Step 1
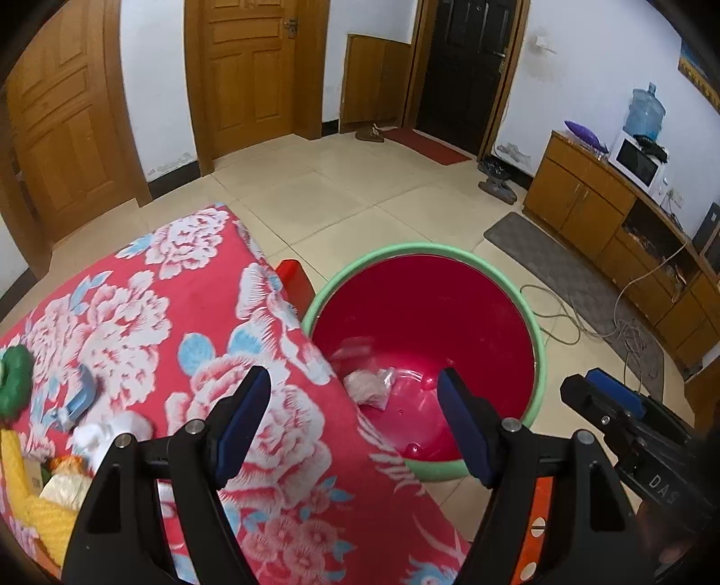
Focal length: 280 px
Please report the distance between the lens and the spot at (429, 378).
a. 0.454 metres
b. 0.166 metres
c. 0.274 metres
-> a
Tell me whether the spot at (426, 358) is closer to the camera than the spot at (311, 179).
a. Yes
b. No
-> a
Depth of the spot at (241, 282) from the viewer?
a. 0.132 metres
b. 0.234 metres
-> b
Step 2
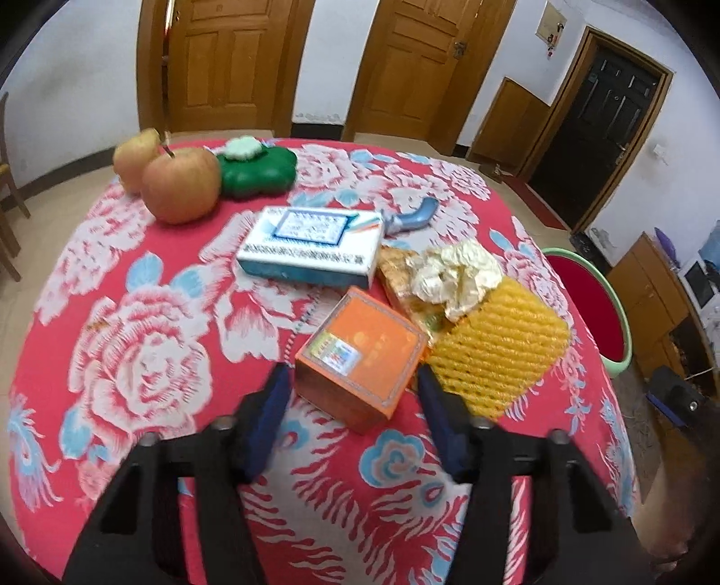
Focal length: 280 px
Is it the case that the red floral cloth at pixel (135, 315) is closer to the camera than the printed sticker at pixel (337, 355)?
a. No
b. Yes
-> a
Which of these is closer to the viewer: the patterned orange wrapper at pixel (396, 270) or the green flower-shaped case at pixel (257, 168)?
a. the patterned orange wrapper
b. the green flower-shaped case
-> a
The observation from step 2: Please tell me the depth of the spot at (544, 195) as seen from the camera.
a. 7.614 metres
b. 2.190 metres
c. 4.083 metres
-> b
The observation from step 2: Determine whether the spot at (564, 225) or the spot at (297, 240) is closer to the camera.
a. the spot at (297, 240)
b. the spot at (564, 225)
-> a
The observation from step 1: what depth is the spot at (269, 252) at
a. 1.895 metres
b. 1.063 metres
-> b
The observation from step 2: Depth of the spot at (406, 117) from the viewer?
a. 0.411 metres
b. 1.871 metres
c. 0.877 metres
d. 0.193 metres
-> b
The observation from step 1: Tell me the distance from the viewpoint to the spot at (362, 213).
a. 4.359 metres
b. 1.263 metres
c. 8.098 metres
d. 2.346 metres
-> b
